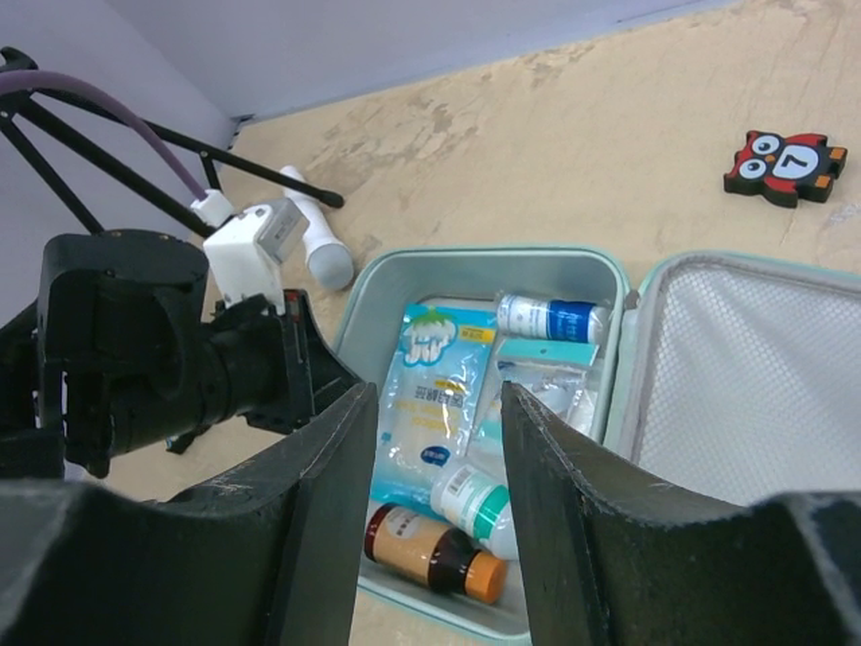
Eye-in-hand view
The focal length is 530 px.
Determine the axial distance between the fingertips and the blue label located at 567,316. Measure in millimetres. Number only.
178

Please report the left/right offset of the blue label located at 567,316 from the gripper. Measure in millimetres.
right by 94

